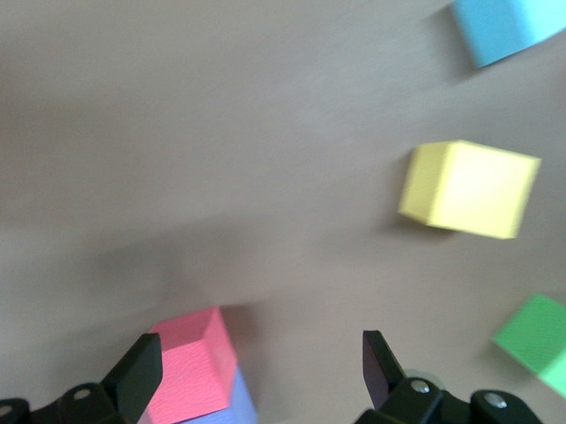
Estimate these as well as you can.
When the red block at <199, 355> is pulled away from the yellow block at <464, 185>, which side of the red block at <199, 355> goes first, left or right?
left

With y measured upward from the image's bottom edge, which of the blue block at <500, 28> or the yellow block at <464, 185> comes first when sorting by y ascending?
the yellow block

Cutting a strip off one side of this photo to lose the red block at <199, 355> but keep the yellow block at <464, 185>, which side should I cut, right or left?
left

